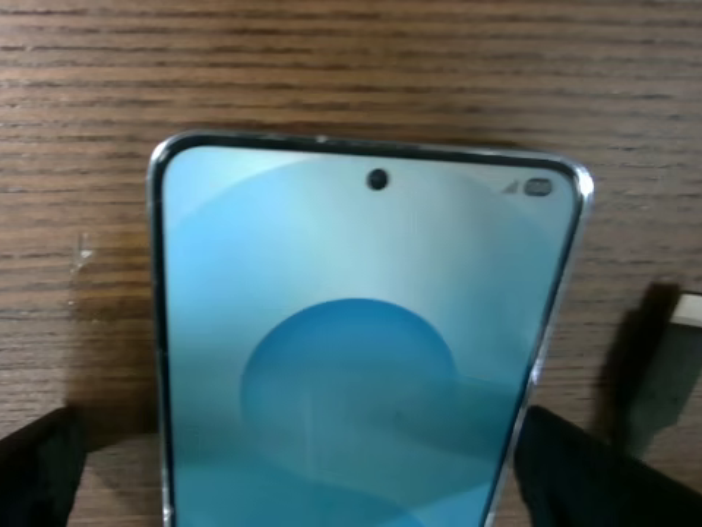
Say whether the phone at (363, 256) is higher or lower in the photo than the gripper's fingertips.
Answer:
higher
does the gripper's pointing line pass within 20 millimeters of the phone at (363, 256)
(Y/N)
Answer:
N
